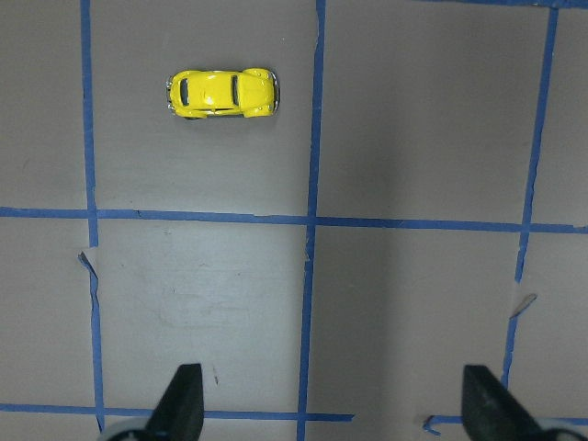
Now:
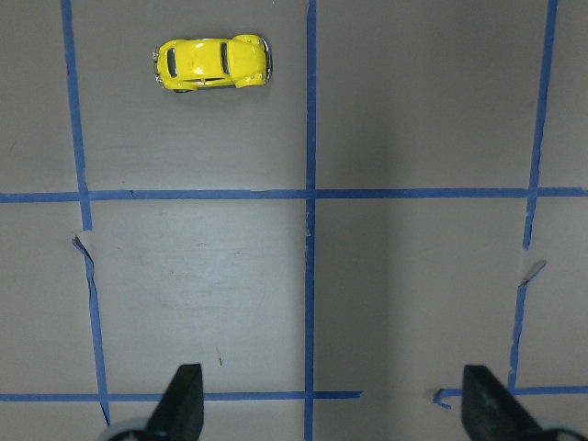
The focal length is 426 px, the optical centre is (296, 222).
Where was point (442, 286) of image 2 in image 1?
[435, 314]
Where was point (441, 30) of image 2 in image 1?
[442, 71]
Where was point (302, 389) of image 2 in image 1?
[295, 410]
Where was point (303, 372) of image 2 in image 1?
[297, 394]
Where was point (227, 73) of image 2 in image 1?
[236, 103]
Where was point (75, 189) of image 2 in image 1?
[84, 207]
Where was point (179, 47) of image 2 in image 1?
[192, 77]
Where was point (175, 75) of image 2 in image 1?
[186, 104]
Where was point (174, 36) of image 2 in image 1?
[187, 67]
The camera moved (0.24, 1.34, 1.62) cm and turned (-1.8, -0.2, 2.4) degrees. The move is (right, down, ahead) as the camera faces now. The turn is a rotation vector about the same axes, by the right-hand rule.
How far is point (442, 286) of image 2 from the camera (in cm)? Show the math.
Same point in image 1: (435, 314)
Lens distortion: small
With the camera's turn undone = (435, 314) rotated by (1.8, 0.2, -2.4) degrees = (439, 294)
Parallax in y = 294 − 286 = 8 px, too small to triangulate
Depth by eye ≈ 48.4 cm
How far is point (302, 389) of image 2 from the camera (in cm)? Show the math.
Same point in image 1: (295, 410)
Lens distortion: small
With the camera's turn undone = (295, 410) rotated by (1.8, 0.2, -2.4) degrees = (304, 394)
Parallax in y = 394 − 389 = 5 px, too small to triangulate
Depth by eye ≈ 50.7 cm
